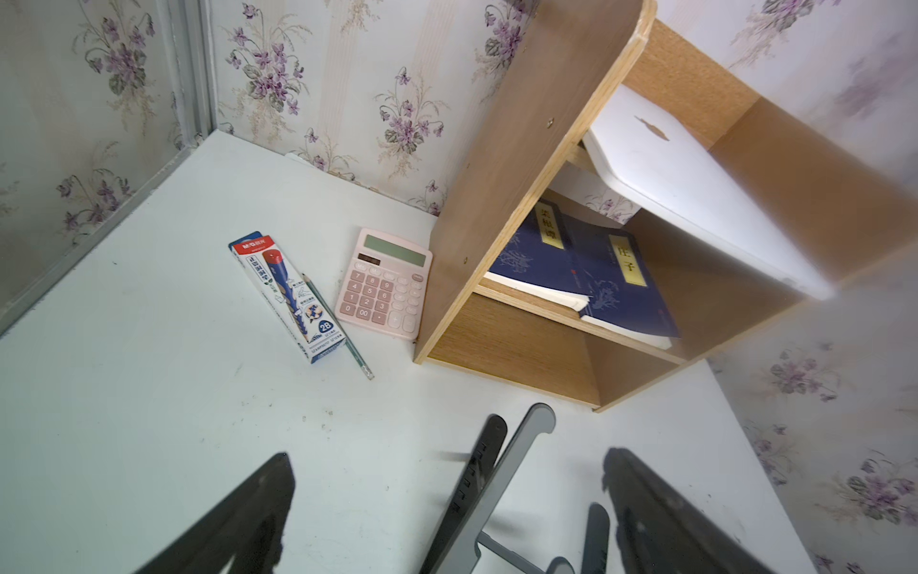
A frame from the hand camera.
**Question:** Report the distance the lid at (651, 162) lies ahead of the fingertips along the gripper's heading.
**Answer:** Approximately 198 mm

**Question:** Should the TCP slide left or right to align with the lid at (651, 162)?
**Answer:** Right

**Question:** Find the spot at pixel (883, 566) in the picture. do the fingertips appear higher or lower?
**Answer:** Higher

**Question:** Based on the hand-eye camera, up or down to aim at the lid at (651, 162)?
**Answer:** Up

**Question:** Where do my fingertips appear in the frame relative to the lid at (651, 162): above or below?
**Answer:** Below

